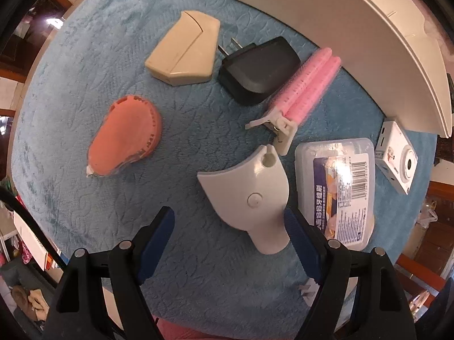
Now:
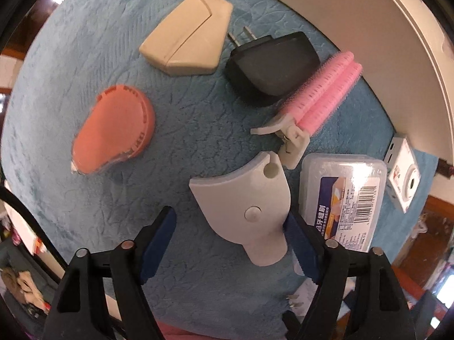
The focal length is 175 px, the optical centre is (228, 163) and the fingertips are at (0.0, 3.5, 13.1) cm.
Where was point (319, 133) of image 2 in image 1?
[307, 123]
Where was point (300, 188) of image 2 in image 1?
[296, 175]
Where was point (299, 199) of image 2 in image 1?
[297, 185]
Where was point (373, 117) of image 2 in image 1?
[359, 104]
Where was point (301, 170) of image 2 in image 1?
[295, 158]
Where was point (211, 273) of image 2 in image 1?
[221, 265]
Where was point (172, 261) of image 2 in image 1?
[184, 255]
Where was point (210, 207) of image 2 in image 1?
[216, 195]
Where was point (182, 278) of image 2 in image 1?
[194, 273]
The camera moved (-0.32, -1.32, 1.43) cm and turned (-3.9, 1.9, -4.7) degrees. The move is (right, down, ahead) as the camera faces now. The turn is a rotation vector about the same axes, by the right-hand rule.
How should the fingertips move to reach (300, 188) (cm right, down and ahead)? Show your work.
In image 1: (296, 175)
Lens distortion: small
Without the rotation = (296, 175) rotated by (3.9, -1.9, 4.7) degrees = (288, 168)
Shift in y = 168 − 188 = -20 px
Pixels from centre = 168 − 163 = 5 px
Depth = (focal length × move down − pixels from centre × move ahead) ÷ shift = (175 × (-1.32) − 5 × 1.43) ÷ (-20) = (-231 − 7.15) ÷ (-20) = -238.15 ÷ (-20) = 11.9 cm
Right of the camera ≈ 5.2 cm
Down from the camera ≈ 1.9 cm
From the fingertips = (right, down, depth) − fingertips = (5.2, 1.9, 11.9) − (0.0, 3.5, 13.1) = (5.2, -1.6, -1.2) cm
Would the fingertips close on that exact spot? no
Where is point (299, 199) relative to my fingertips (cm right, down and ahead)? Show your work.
In image 1: (297, 185)
Lens distortion: small
Without the rotation = (297, 185) rotated by (3.9, -1.9, 4.7) degrees = (288, 178)
Shift in y = 178 − 199 = -21 px
Pixels from centre = 178 − 163 = 15 px
Depth = (focal length × move down − pixels from centre × move ahead) ÷ shift = (175 × (-1.32) − 15 × 1.43) ÷ (-21) = (-231 − 21.45) ÷ (-21) = -252.45 ÷ (-21) = 12.0 cm
Right of the camera ≈ 5.3 cm
Down from the camera ≈ 2.7 cm
From the fingertips = (right, down, depth) − fingertips = (5.3, 2.7, 12.0) − (0.0, 3.5, 13.1) = (5.3, -0.8, -1.1) cm
Would the fingertips close on that exact spot? no
